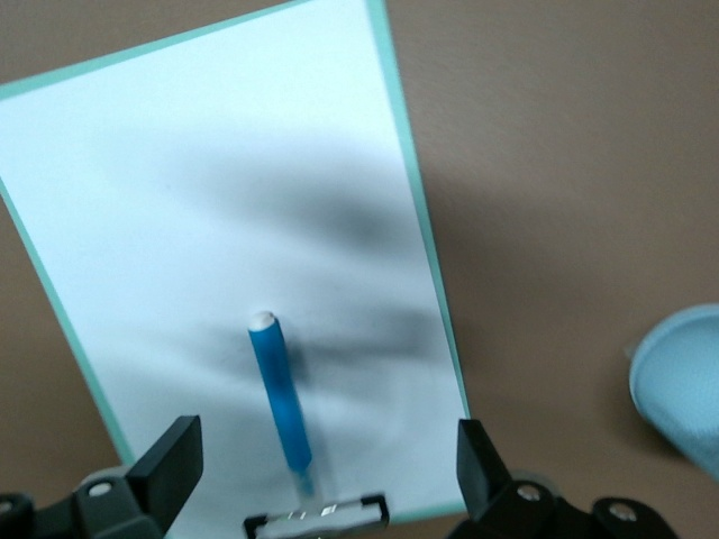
Depth reading at the pale-blue cup at [685, 383]?
(a) 8.4 in
(b) 88.1 in
(c) 18.3 in
(d) 40.2 in
(a)
Need depth of the marker at [279, 405] from the camera.
(a) 15.4 in
(b) 9.7 in
(b)
I'm wondering how far the marker at [279, 405] is from the surface at [201, 243].
(a) 2.6 in
(b) 4.0 in
(c) 6.0 in
(d) 1.8 in
(b)
How far is the surface at [198, 303] from me, looking through this camera?
(a) 6.8 in
(b) 9.7 in
(b)
